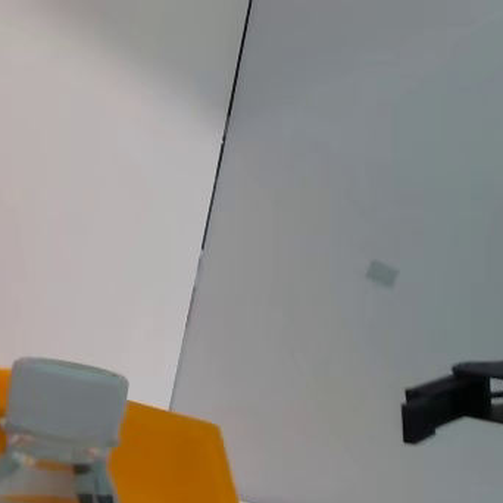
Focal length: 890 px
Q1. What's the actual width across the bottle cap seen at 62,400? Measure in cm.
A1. 1.9

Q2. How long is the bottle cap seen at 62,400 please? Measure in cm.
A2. 3.0

